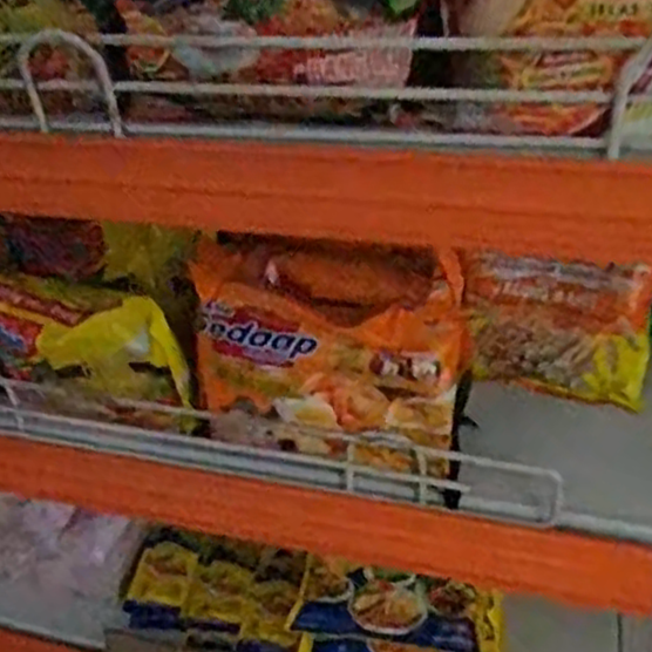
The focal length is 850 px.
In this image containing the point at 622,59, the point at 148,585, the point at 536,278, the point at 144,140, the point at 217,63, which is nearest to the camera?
the point at 622,59

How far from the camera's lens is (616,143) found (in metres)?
0.30

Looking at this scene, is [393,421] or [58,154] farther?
[393,421]

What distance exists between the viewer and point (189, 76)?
325mm

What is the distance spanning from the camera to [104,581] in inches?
27.72

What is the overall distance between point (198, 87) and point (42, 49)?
0.07 m

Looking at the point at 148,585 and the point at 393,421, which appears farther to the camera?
the point at 148,585

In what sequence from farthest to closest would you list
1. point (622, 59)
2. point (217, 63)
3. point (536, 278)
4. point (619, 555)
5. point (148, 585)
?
point (148, 585) → point (536, 278) → point (619, 555) → point (217, 63) → point (622, 59)

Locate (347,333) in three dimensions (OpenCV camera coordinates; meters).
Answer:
(0.010, 0.003, 0.407)

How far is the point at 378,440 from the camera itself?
437mm

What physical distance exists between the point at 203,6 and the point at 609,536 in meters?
0.31

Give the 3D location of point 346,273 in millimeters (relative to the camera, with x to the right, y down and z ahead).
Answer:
(11, -29, 473)

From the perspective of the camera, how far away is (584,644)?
2.182ft

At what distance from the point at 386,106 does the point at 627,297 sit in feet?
0.70

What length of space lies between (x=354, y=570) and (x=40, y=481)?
233 mm

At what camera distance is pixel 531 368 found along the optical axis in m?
0.50

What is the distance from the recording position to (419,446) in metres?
0.43

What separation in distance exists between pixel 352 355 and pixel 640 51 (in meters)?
0.19

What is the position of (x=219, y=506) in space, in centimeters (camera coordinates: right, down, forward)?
(-6.1, 10.3, 49.4)

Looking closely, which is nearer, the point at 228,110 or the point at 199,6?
the point at 199,6

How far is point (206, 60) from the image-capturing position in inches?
12.60

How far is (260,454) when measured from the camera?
0.46 meters

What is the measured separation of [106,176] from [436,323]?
16.8 centimetres
